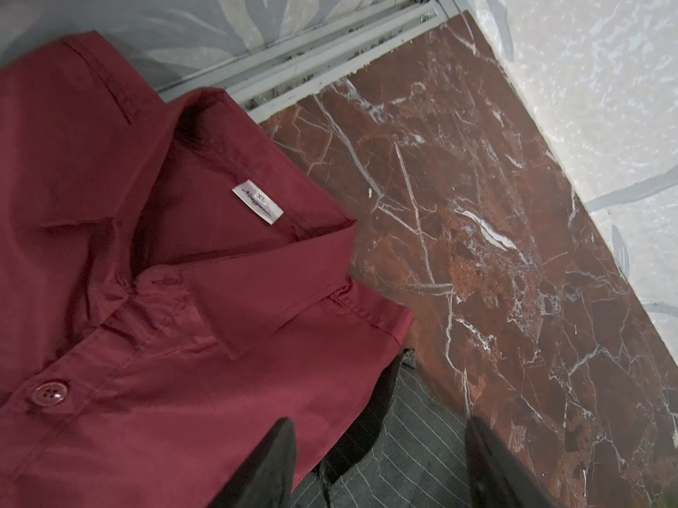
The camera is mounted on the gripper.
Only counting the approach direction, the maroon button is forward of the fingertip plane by 4.5 cm.
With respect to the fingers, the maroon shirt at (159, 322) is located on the left.
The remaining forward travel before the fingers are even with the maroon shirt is 8.1 cm.
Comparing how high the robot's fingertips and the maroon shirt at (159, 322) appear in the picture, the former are lower.
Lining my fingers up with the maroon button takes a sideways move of 16.1 cm left.
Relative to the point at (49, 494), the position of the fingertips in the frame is higher.
